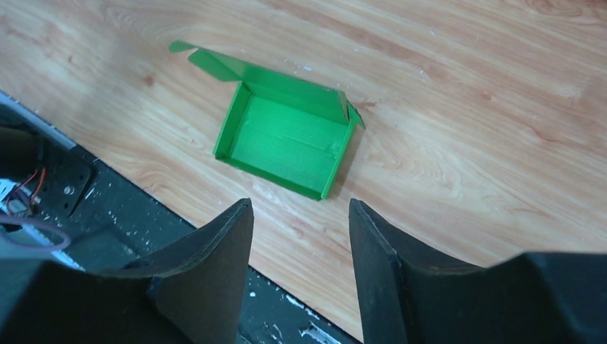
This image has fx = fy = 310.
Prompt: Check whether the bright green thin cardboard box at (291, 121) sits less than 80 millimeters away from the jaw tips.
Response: No

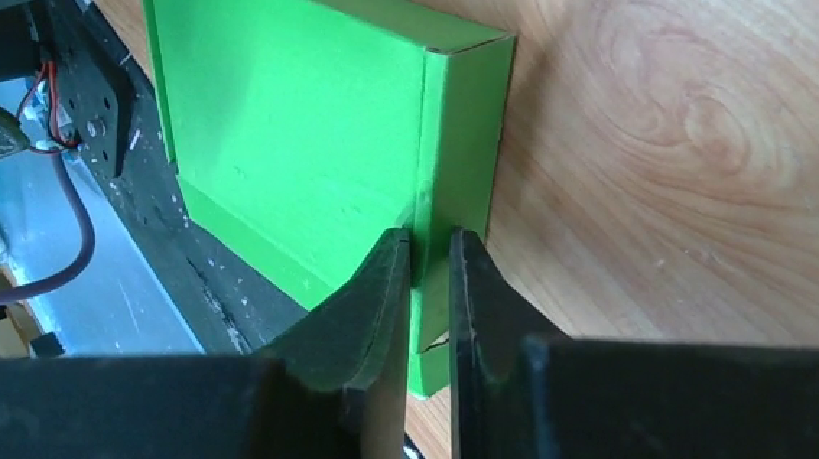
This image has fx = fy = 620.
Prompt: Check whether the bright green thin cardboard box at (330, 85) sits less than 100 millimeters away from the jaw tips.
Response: Yes

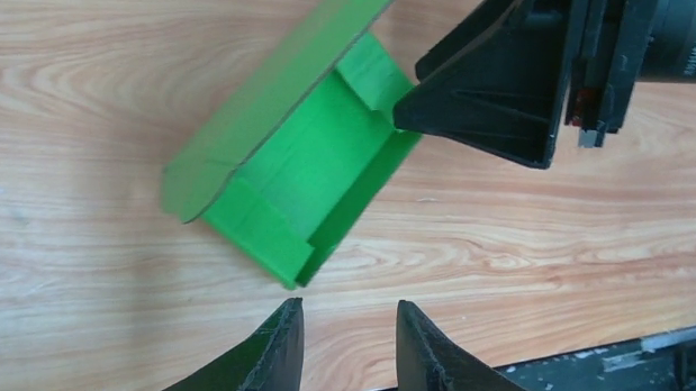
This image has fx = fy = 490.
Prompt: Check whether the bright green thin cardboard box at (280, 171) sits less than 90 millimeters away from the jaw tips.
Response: No

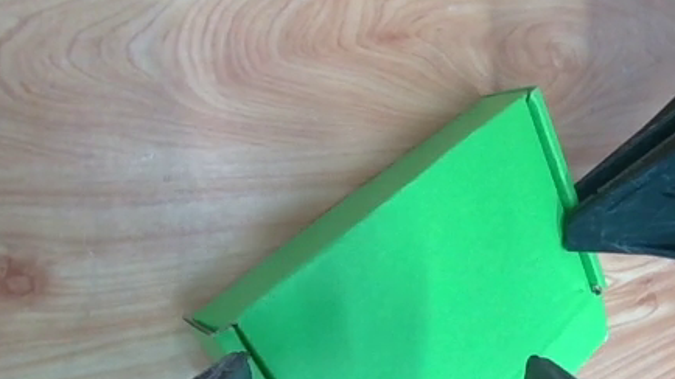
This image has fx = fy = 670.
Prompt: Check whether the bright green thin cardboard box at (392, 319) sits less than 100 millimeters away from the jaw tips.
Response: Yes

